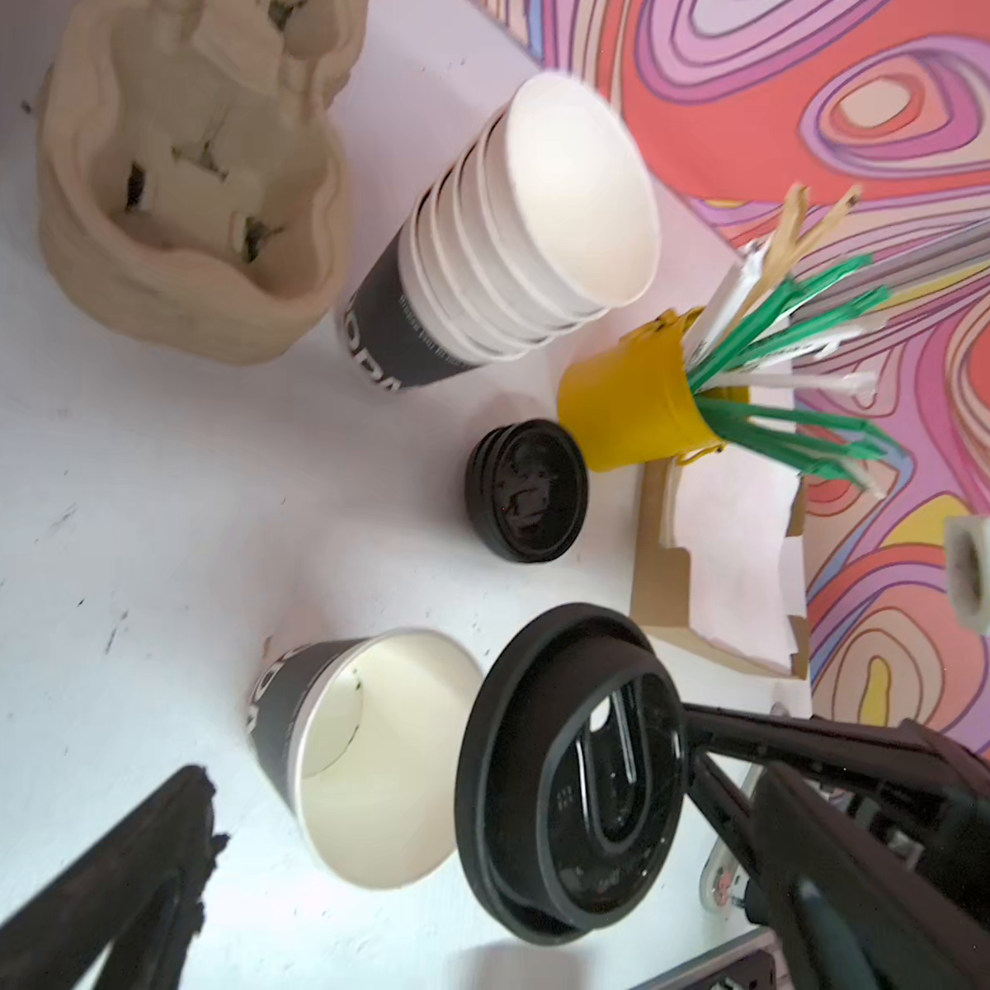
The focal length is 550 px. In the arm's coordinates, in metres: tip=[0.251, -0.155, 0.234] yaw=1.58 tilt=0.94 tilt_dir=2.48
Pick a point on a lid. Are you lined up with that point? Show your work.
Lid: at (570, 772)
Going straight down, the gripper lands at: (175, 686)
Gap right in the picture ≈ 0.054 m
Gap up in the picture ≈ -0.009 m
Picture right, in the arm's axes = (cos(yaw), sin(yaw)) = (cos(1.58), sin(1.58)) = (-0.009, 1.000)
Picture up, in the arm's axes = (-sin(yaw), cos(yaw)) = (-1.000, -0.009)
Move = gap right * picture right + gap up * picture up = 0.054 * (-0.009, 1.000) + (-0.009) * (-1.000, -0.009) = (0.009, 0.054) m
Target = tip + move = (0.251, -0.155) + (0.009, 0.054) = (0.260, -0.101) m
Distance to move = sqrt(0.009^2 + 0.054^2) = 0.055 m
Lined up (within 0.02 m)? 0.055 >= 0.02, so no
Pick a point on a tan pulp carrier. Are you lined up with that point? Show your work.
Tan pulp carrier: at (192, 205)
Going straight down, the gripper lands at: (175, 686)
Gap right in the picture ≈ -0.025 m, after correcting for the viewing angle (in raw pixels, the point is right of the landing spot)
Gap up in the picture ≈ 0.195 m
Picture right, in the arm's axes = (cos(yaw), sin(yaw)) = (cos(1.58), sin(1.58)) = (-0.009, 1.000)
Picture up, in the arm's axes = (-sin(yaw), cos(yaw)) = (-1.000, -0.009)
Move = gap right * picture right + gap up * picture up = -0.025 * (-0.009, 1.000) + 0.195 * (-1.000, -0.009) = (-0.195, -0.027) m
Target = tip + move = (0.251, -0.155) + (-0.195, -0.027) = (0.056, -0.182) m
Distance to move = sqrt((-0.195)^2 + (-0.027)^2) = 0.197 m
Lined up (within 0.02 m)? 0.197 >= 0.02, so no
